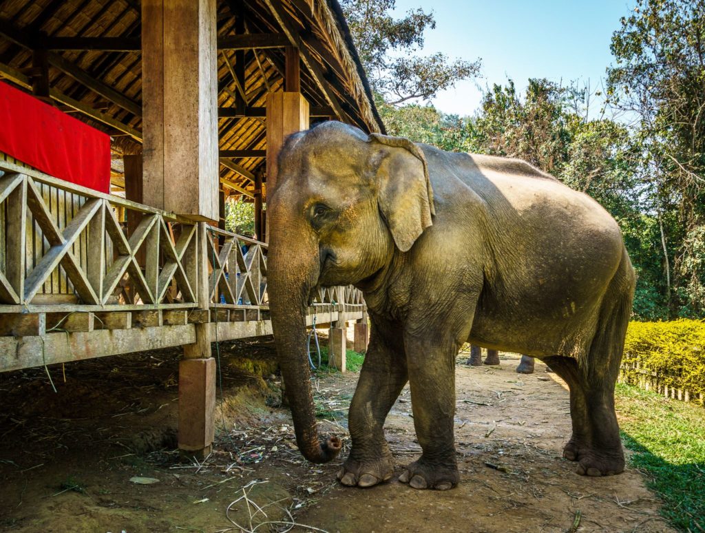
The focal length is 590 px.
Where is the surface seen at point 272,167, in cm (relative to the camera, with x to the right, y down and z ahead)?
(-98, -121, 725)

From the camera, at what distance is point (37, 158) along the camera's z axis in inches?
175

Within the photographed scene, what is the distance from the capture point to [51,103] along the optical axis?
8.16 m

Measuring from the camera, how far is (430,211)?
4.01 m

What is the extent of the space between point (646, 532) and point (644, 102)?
17644mm

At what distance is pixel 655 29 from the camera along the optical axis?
17594 millimetres

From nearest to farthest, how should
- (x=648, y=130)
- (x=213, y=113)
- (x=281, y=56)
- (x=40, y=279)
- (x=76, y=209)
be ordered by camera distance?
(x=40, y=279)
(x=76, y=209)
(x=213, y=113)
(x=281, y=56)
(x=648, y=130)

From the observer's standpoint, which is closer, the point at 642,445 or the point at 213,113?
the point at 213,113

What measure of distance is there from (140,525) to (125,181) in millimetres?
6457

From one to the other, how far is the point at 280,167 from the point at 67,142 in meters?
2.00

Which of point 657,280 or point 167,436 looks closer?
point 167,436

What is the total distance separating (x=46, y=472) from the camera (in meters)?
3.88

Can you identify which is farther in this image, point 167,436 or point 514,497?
point 167,436

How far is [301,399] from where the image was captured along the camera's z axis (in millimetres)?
3648

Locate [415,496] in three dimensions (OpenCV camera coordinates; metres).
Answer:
(0.42, 1.55, 3.98)

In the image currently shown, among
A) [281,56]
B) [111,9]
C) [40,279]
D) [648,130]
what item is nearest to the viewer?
[40,279]

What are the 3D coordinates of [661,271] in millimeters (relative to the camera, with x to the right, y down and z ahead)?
(10068, 168, 19266)

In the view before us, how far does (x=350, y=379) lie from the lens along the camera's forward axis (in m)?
9.80

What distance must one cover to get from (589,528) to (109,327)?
3240 millimetres

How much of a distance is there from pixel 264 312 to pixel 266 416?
1.18 metres

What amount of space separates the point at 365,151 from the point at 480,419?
4.16 m

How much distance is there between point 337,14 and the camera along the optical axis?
22.6 ft

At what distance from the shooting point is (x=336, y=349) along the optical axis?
1059cm
